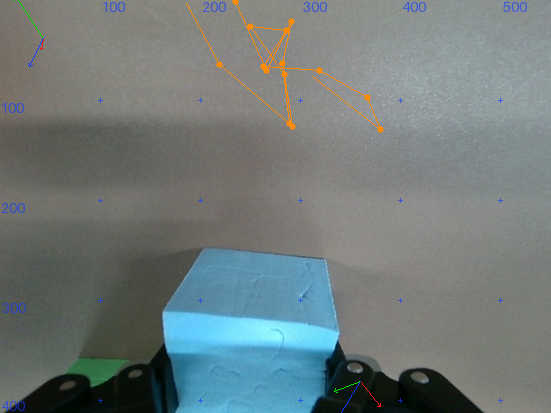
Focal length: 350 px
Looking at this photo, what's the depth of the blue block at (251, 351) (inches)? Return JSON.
{"answer_in": 4.6}
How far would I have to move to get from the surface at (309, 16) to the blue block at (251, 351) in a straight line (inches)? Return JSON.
{"answer_in": 5.3}
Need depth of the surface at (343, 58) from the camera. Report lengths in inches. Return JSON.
{"answer_in": 5.9}
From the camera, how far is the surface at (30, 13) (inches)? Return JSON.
{"answer_in": 5.8}
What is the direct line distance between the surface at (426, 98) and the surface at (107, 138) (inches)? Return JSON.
{"answer_in": 5.8}
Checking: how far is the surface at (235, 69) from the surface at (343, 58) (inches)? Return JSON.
{"answer_in": 1.9}
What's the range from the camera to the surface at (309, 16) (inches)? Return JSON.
{"answer_in": 5.7}
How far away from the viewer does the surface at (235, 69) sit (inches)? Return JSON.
{"answer_in": 6.0}
